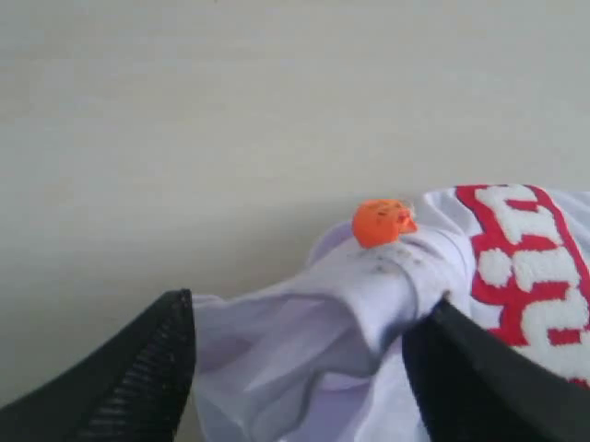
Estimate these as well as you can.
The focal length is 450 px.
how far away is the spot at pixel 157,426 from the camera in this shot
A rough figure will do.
4 in

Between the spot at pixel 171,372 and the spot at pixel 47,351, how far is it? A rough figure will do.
8 in

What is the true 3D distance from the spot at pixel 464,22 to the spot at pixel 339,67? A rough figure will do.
5 in

